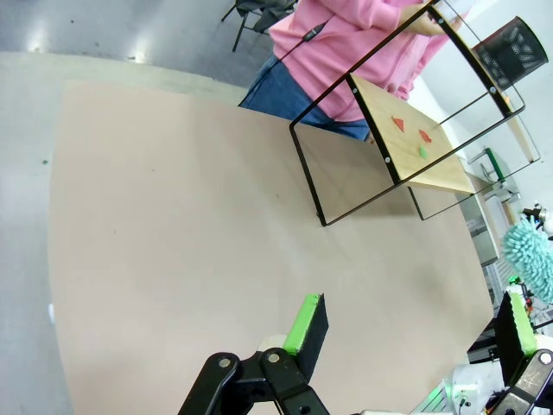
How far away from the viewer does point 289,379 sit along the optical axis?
0.281 ft

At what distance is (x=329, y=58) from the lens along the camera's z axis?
0.626 metres

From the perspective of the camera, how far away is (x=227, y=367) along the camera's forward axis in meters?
0.092

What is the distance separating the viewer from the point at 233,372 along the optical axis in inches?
3.57

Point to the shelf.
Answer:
(414, 155)
